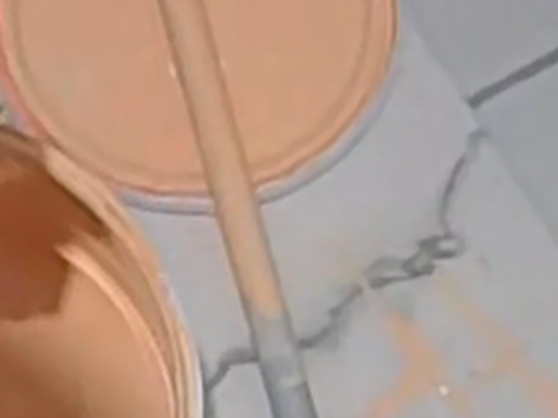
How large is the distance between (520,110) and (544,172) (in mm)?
29

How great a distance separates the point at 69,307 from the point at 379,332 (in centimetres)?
16.0

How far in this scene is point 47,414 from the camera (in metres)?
0.52

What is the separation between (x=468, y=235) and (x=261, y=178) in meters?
0.09

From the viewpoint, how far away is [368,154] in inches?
25.87

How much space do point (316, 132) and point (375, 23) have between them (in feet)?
0.20

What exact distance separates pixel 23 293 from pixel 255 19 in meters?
0.20

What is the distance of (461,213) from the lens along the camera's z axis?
65.7cm

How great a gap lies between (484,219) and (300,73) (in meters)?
0.10

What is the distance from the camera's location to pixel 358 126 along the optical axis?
0.66m

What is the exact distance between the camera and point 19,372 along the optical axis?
0.52 metres

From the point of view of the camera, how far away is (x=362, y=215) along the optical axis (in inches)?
25.50

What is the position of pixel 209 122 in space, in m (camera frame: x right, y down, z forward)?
(-0.029, -0.036, 0.651)

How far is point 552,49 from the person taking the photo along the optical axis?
0.68 meters

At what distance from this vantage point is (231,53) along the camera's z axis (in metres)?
0.66

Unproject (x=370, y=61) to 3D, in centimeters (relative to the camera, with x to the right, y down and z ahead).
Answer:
(4.0, -6.4, 67.4)

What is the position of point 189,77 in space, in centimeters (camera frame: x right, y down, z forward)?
(-3.8, -5.5, 65.1)

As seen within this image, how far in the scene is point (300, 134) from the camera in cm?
65.3
